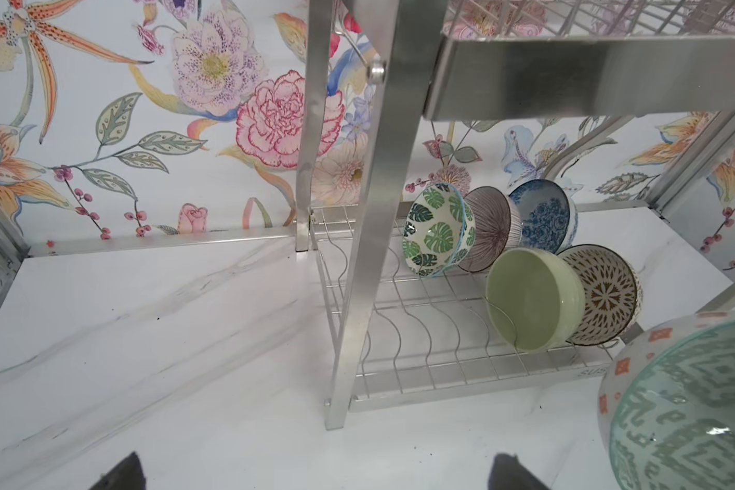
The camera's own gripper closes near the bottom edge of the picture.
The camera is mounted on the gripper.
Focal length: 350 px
Where's the green bowl at 533,284 relative to the claw, left or right?
Right.
Is the green bowl at 533,284 still farther away than 0.1 metres along the line the tool tip is pointing?
Yes.
